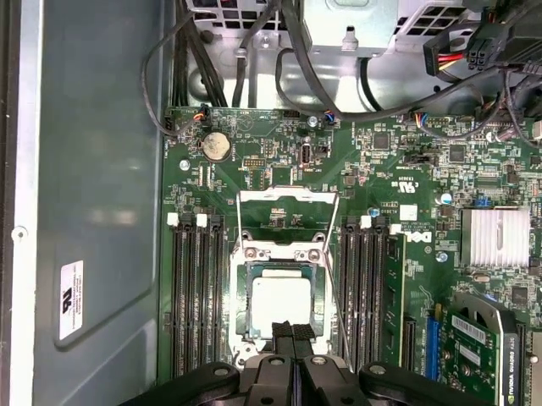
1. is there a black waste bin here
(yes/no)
no
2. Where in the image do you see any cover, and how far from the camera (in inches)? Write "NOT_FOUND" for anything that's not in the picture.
(287, 194), 9.8 inches
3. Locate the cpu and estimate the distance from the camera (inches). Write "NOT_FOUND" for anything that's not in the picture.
(280, 306), 9.5 inches
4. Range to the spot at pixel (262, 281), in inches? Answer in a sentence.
The estimated depth of the spot at pixel (262, 281) from the camera is 9.5 inches.
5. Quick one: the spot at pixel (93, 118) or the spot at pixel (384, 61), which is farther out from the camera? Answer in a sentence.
Of the spot at pixel (384, 61) and the spot at pixel (93, 118), the more remote from the camera is the spot at pixel (384, 61).
